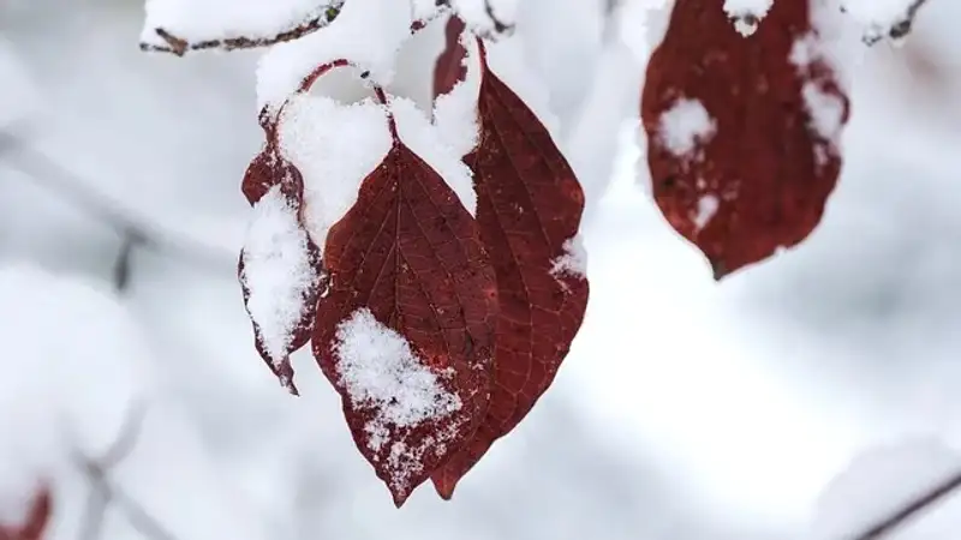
[request] depth check: the surface at (x=507, y=107) vs the surface at (x=726, y=169), which is farther
[reply] The surface at (x=507, y=107) is further away.
[request] depth check: the surface at (x=828, y=136) vs the drooping leaf at (x=523, y=262), which is farther
[reply] The drooping leaf at (x=523, y=262) is further away.
[request] what depth is the surface at (x=499, y=15) at
Roughly is fine.
[reply] Depth: 19 cm.
